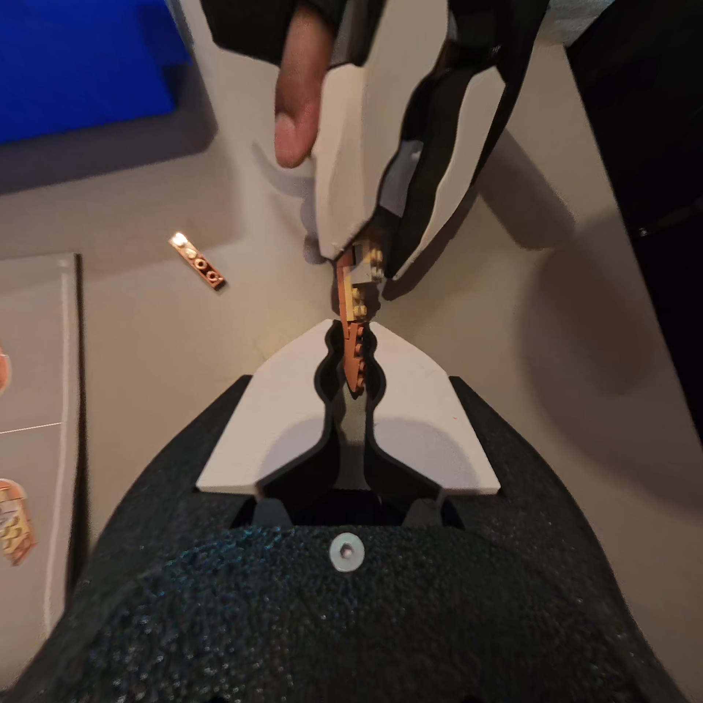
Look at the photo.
### Check whether the distance from the camera to the point at (353, 185) exceeds 70 mm. True or false?
True

### Quick one: depth of the point at (632, 323), in mm?
177 mm

### the depth at the point at (698, 700), in mm?
140 mm

### Work out how far the point at (98, 375) is from the camera's viewpoint. Give it in mm.
145 mm

